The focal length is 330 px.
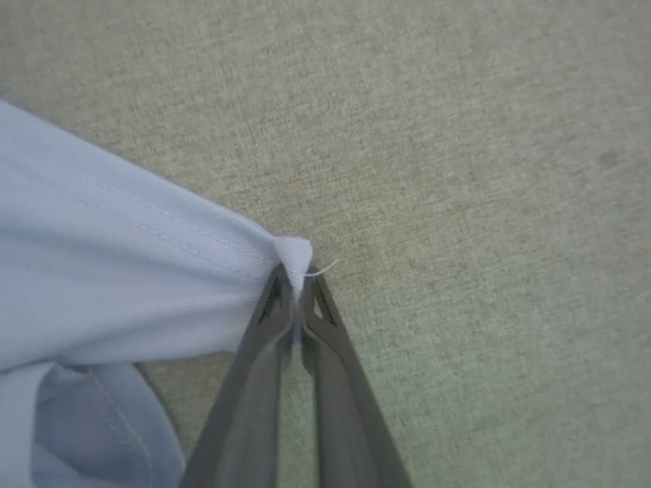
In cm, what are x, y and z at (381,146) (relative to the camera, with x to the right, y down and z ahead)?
(1.6, -2.8, 10.0)

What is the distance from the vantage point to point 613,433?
0.349 feet

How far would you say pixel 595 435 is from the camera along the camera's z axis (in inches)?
4.19

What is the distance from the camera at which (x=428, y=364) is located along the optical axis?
4.02 inches

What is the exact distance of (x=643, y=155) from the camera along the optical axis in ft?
0.357

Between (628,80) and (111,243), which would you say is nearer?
(111,243)

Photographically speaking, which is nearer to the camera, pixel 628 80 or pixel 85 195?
pixel 85 195

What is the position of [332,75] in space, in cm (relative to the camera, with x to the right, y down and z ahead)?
(0.2, -4.9, 9.9)

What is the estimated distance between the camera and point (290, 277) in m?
0.091

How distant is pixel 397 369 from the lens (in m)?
0.101

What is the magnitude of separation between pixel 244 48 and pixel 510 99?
8.0 centimetres

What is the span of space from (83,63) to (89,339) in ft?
0.268

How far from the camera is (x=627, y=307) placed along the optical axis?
107 mm

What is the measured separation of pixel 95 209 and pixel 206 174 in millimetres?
33

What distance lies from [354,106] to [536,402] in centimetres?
10.3

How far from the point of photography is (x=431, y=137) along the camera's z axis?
0.102 metres

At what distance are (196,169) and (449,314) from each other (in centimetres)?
8.5

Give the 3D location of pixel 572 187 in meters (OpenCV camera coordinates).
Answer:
(0.073, -0.017, 0.106)

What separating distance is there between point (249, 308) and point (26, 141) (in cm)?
8.1

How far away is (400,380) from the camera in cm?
10.1
